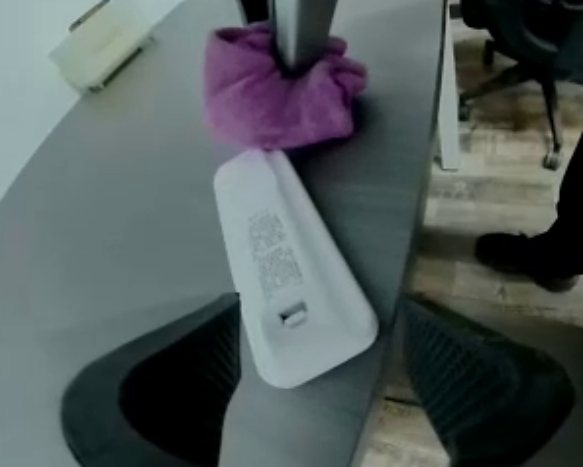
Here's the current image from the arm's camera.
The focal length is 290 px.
Camera-to-point (267, 36) range in m? Digits only. 0.131
how far away is point (167, 309) from the camera in this shot
I need it in m. Digits only. 0.175
How far away does point (277, 405) sit from the point where this was shot in m? Digits only. 0.123
